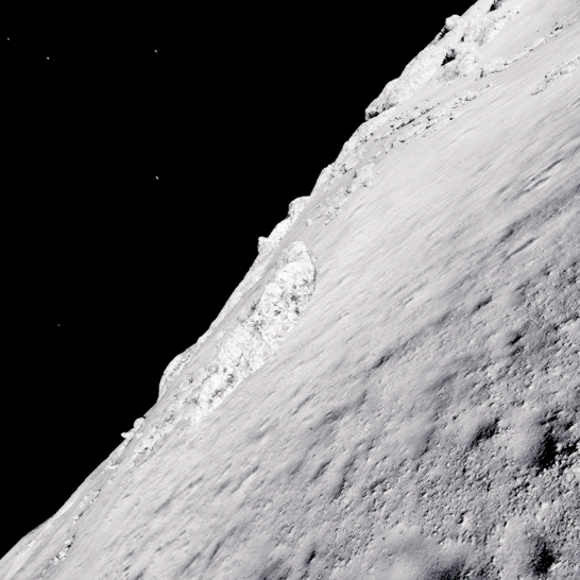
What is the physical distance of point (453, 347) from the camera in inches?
317

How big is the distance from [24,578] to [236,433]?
8699cm

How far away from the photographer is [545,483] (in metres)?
4.19

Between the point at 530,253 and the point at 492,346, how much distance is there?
11.6 feet

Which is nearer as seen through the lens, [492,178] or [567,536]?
[567,536]

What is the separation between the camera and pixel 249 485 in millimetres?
10290

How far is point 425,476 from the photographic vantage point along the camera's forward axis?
18.7ft

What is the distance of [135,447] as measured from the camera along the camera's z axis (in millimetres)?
22639

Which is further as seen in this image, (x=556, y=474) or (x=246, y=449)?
(x=246, y=449)

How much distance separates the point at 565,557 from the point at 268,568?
18.6 feet

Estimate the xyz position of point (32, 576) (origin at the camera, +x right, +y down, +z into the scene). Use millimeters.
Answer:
(-48649, 54142, 62704)

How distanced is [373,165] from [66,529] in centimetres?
9144

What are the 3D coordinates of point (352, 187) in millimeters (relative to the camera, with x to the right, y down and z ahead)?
(5777, -9447, 31800)

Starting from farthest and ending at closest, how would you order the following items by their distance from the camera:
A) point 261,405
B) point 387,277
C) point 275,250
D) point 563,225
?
point 275,250
point 387,277
point 261,405
point 563,225

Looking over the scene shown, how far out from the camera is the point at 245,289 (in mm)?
34248

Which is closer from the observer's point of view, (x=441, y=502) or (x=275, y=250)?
(x=441, y=502)

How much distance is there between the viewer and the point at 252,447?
479 inches

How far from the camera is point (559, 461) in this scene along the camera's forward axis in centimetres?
428

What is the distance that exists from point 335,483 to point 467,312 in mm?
5396

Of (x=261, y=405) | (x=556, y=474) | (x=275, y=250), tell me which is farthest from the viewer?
(x=275, y=250)

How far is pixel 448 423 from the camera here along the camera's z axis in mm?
6249

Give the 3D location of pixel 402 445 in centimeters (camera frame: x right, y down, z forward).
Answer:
(227, 315, 672)

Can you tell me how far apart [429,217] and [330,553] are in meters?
16.0
